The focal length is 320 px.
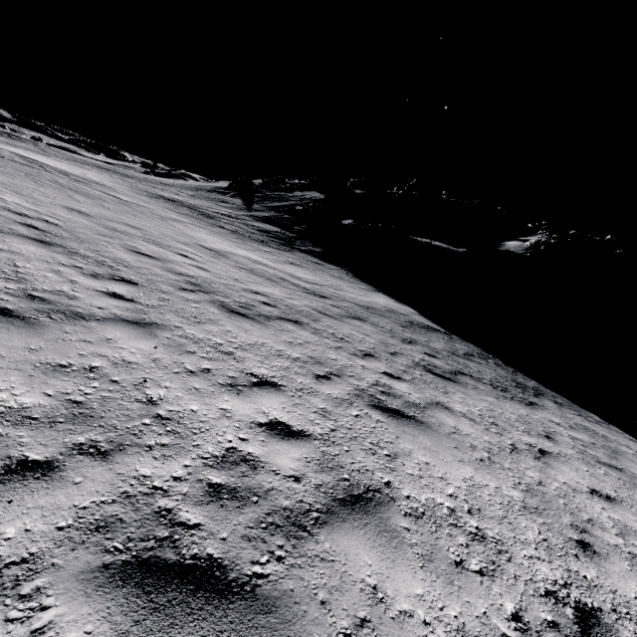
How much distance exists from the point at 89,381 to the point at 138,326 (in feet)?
5.70

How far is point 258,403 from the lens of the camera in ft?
13.8

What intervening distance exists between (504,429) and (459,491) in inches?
142

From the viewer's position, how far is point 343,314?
1218 centimetres

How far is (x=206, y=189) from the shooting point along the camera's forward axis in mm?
43344

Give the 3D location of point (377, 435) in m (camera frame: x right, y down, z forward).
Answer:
(0.86, 1.69, 4.60)

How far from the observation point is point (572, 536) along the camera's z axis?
4.05 metres

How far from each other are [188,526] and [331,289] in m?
14.4

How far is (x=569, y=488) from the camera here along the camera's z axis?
5.36 metres

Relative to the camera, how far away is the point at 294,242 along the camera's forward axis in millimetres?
25609

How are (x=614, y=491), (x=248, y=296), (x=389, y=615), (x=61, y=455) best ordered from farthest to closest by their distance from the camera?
(x=248, y=296), (x=614, y=491), (x=61, y=455), (x=389, y=615)

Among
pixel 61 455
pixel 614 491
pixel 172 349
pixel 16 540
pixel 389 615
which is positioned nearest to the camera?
pixel 16 540

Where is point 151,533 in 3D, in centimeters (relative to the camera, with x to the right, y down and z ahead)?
(-113, 146, 216)

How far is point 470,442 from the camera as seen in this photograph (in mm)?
5586

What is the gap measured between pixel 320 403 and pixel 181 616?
10.4ft

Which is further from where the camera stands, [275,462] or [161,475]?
[275,462]

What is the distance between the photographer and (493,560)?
3143mm

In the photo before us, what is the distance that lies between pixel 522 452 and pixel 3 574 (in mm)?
7143

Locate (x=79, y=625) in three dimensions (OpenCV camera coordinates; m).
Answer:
(-1.22, 1.56, 1.62)

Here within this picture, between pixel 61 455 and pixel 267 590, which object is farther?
pixel 61 455

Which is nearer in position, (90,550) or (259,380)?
(90,550)

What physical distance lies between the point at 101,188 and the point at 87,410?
21.2 meters

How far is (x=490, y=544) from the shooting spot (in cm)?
334
